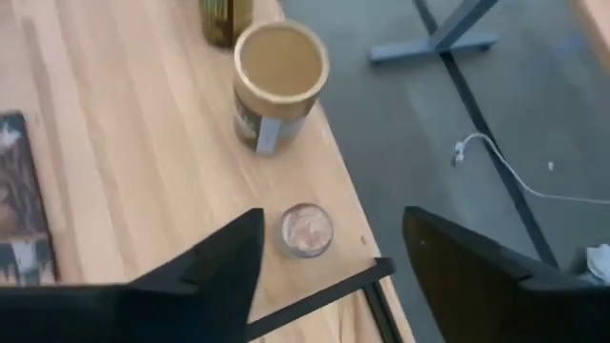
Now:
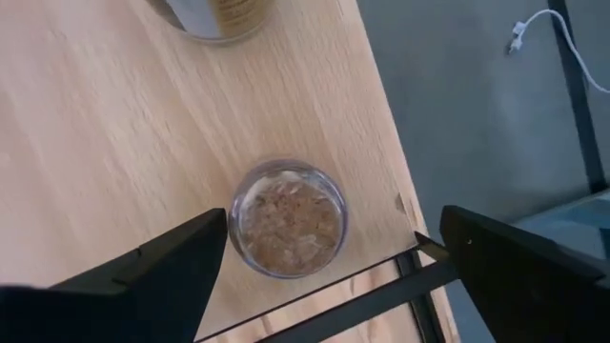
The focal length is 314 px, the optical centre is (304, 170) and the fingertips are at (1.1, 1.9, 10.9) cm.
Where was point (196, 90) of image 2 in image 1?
[255, 179]
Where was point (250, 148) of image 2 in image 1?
[280, 208]
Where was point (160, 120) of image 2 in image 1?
[235, 194]
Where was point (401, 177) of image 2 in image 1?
[363, 226]
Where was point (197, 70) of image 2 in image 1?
[256, 170]
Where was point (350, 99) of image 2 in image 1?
[334, 187]
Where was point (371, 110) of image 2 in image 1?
[345, 192]
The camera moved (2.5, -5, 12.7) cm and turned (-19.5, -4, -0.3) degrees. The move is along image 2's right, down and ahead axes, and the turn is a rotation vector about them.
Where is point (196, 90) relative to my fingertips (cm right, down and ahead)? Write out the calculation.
Match in image 1: (255, 179)
Lens distortion: small
With the camera's turn undone = (255, 179) rotated by (19.5, 4, 0.3) degrees = (276, 69)
Shift in x = 276 − 196 = 80 px
Pixels from centre = 276 − 304 = -28 px
Depth = (focal length × move right − pixels from centre × move ahead) / shift = (314 × 2.5 − (-28) × 12.7) / 80 = (785 − (-355.6)) / 80 = 1140.6 / 80 = 14.3 cm
Right of the camera = (x − centre x) × depth / focal length = (196 − 304) × 14.3 / 314 = -4.9 cm
Down from the camera = (y − centre y) × depth / focal length = (90 − 170) × 14.3 / 314 = -3.6 cm
From the fingertips = (right, down, depth) − fingertips = (-4.9, -3.6, 14.3) − (1.1, 1.9, 10.9) = (-6.0, -5.5, 3.4) cm
Would closing now pinch that exact spot? no
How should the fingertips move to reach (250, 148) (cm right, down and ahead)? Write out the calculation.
Match in image 1: (280, 208)
Lens distortion: small
With the camera's turn undone = (280, 208) rotated by (19.5, 4, 0.3) degrees = (302, 100)
Shift in x = 302 − 250 = 52 px
Pixels from centre = 302 − 304 = -2 px
Depth = (focal length × move right − pixels from centre × move ahead) / shift = (314 × 2.5 − (-2) × 12.7) / 52 = (785 − (-25.4)) / 52 = 810.4 / 52 = 15.6 cm
Right of the camera = (x − centre x) × depth / focal length = (250 − 304) × 15.6 / 314 = -2.7 cm
Down from the camera = (y − centre y) × depth / focal length = (148 − 170) × 15.6 / 314 = -1.1 cm
From the fingertips = (right, down, depth) − fingertips = (-2.7, -1.1, 15.6) − (1.1, 1.9, 10.9) = (-3.8, -3.0, 4.7) cm
Would closing now pinch that exact spot? no
